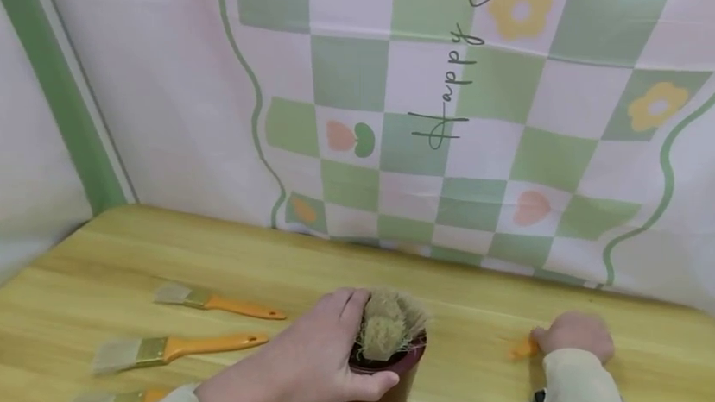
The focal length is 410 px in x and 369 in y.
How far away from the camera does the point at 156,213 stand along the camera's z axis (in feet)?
2.417

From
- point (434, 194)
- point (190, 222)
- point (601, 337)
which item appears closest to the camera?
point (601, 337)

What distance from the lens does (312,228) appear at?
27.29 inches

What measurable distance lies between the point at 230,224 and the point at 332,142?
296mm

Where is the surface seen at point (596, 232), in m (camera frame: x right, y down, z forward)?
(0.321, 0.047, 0.528)

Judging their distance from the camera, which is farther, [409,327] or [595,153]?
[595,153]

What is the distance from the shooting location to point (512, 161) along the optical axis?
0.503 meters

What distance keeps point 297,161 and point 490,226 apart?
0.951ft

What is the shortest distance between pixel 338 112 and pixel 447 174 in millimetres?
163

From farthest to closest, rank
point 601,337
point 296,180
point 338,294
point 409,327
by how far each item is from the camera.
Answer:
1. point 296,180
2. point 601,337
3. point 338,294
4. point 409,327

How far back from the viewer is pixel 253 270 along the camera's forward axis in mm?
629

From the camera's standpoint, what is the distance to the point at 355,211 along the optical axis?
0.622m

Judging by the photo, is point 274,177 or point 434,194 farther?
point 274,177

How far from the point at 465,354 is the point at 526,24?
0.433 metres

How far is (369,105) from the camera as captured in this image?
49.1 centimetres

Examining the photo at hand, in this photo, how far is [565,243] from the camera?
0.559 metres

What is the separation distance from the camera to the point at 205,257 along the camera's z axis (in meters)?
0.648

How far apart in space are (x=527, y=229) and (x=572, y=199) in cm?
8.1

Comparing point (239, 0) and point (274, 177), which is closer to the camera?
point (239, 0)

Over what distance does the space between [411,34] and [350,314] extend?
328 mm

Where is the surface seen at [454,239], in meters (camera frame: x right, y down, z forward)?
(0.143, 0.064, 0.598)

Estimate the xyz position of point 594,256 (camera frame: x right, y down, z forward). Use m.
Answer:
(0.337, 0.087, 0.559)

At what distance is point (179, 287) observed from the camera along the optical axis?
1.928ft
